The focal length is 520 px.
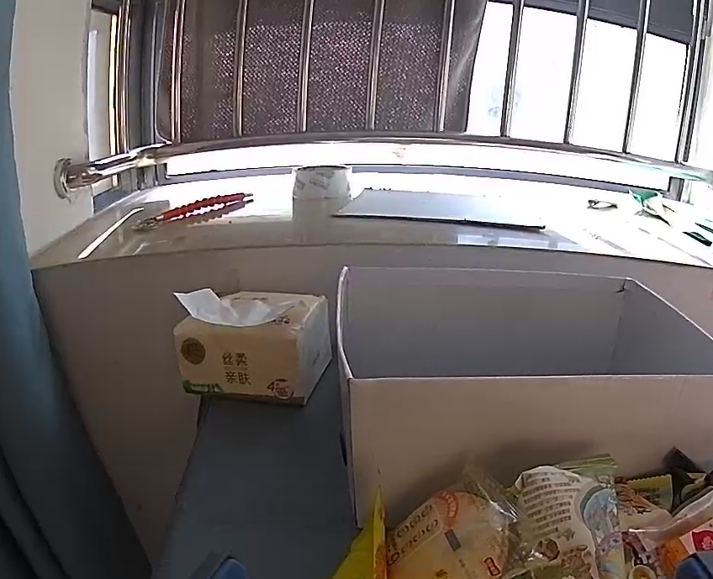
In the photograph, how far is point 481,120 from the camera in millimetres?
957

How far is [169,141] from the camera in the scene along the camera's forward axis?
977 millimetres

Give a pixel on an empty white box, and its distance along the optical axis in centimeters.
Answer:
(542, 405), 29.9 centimeters

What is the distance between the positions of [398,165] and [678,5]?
2.410 ft

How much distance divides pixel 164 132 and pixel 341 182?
42.8 cm

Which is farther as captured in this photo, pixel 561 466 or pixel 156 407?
pixel 156 407

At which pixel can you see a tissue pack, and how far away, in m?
(252, 359), 0.469 m

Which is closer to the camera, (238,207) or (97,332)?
(97,332)

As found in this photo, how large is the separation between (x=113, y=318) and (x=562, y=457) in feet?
1.747

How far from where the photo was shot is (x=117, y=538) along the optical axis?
2.197 feet

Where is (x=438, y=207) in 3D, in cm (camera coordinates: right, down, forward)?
(11.4, -12.1, 74.0)

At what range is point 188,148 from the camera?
3.171 feet

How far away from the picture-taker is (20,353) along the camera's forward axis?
509 mm

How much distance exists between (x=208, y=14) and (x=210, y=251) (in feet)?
1.989

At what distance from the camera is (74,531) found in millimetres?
576

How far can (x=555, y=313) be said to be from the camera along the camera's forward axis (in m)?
0.488

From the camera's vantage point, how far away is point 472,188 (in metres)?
0.930

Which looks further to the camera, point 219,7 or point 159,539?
point 219,7

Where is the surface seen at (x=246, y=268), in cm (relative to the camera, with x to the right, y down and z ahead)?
(-12.3, -2.7, 57.5)
